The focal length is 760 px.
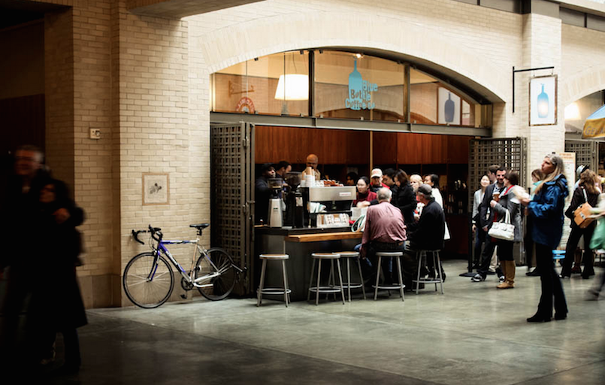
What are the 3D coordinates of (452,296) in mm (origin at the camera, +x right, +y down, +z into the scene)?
(2279, 1586, 11656)

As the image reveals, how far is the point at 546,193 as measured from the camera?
9180 millimetres

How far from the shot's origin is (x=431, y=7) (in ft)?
49.1

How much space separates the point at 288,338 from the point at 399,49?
752 centimetres

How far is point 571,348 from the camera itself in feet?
26.2

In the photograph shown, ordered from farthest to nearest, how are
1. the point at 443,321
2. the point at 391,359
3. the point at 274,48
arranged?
the point at 274,48, the point at 443,321, the point at 391,359

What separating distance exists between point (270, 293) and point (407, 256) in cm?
249

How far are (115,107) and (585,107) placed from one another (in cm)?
1317

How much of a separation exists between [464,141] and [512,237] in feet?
22.4

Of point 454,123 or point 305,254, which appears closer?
point 305,254

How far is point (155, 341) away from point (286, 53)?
614 cm

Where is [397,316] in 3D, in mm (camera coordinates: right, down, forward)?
(1234, 1611, 9969)

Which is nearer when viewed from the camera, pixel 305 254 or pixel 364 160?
pixel 305 254

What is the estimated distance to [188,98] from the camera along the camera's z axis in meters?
11.3

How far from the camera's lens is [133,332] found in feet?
29.1

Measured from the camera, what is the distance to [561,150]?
17.5 m

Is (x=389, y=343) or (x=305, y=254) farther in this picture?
(x=305, y=254)

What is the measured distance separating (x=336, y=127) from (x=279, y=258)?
3799 millimetres

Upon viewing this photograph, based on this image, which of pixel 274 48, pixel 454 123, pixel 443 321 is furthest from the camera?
pixel 454 123

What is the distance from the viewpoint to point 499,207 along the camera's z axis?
12.2 m

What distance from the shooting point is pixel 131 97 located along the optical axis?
1070 centimetres

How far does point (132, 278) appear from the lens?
1063 cm

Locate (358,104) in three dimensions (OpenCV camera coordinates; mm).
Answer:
(1027, -1617, 14125)
